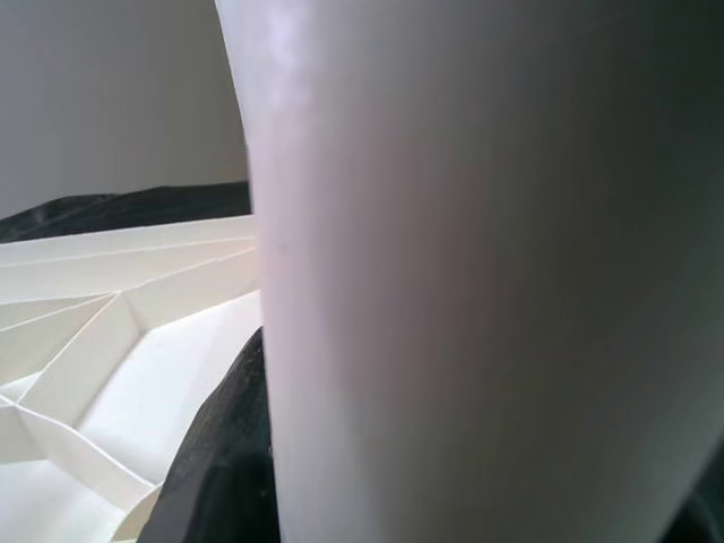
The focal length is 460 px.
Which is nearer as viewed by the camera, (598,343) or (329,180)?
(598,343)

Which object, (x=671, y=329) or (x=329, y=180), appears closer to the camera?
(x=671, y=329)

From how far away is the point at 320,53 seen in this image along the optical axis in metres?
0.094

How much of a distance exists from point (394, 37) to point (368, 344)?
0.049m

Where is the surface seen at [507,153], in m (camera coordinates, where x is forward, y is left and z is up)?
(0.061, -0.019, 0.015)

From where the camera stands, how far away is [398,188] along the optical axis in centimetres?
6.9

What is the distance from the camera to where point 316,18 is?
3.75 inches

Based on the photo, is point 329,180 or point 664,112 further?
point 329,180

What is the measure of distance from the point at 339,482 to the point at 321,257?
0.037m

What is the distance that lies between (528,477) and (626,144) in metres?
0.047

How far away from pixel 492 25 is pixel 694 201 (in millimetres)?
36

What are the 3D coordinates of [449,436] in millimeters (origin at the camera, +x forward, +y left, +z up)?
(63, -12, -24)

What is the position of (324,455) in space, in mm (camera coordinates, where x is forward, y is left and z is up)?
(70, 6, -29)

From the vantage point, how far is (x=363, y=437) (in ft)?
0.217

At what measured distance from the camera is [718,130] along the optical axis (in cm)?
6.0

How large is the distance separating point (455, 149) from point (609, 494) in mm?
53

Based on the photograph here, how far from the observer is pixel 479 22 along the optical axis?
0.205 ft

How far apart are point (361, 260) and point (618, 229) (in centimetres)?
3.6

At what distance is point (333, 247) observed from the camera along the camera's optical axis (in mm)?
78

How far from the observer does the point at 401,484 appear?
6.5cm

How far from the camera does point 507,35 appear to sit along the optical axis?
61 millimetres
